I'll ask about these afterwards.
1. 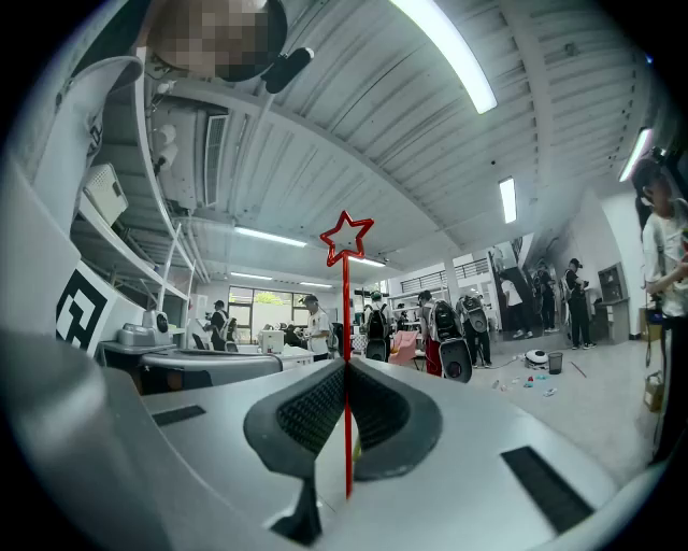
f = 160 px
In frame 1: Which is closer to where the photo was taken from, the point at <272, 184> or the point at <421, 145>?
The point at <421, 145>.
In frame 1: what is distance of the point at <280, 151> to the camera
1.55 m.
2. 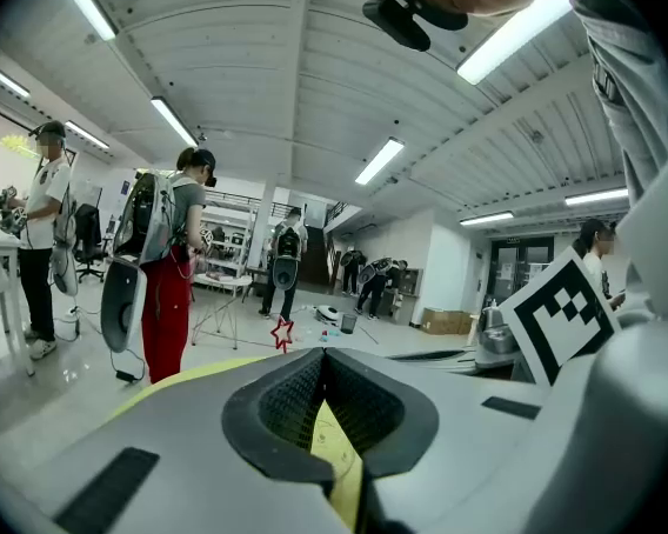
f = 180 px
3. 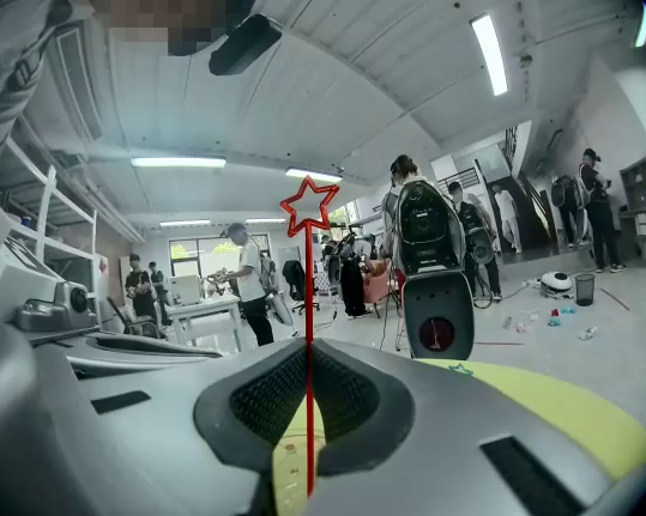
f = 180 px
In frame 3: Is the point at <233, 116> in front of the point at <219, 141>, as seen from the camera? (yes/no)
Yes.
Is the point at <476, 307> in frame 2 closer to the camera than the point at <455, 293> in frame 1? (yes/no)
No.
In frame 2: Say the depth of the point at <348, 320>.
3.00 m.
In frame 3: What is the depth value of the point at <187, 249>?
4.78 m.
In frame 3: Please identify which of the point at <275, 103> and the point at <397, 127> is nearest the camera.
The point at <275, 103>.
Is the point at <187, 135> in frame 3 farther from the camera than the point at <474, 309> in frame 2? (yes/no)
No.
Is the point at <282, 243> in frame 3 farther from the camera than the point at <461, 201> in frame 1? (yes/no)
Yes.
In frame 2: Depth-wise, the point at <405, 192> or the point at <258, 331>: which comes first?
The point at <258, 331>.
